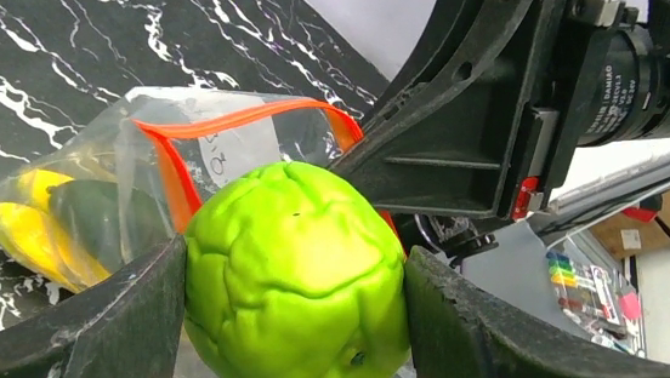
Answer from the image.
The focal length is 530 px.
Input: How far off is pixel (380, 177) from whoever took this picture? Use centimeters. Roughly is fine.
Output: Around 22 centimeters.
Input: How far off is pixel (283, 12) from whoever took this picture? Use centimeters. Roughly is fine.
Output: Around 65 centimeters.
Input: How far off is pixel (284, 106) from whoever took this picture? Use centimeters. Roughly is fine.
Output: Around 20 centimeters.
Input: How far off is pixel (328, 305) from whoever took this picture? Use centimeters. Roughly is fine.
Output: Around 12 centimeters.
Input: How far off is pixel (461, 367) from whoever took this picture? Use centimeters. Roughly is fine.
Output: Around 9 centimeters.
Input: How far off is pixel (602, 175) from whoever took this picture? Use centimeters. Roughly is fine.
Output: Around 49 centimeters.
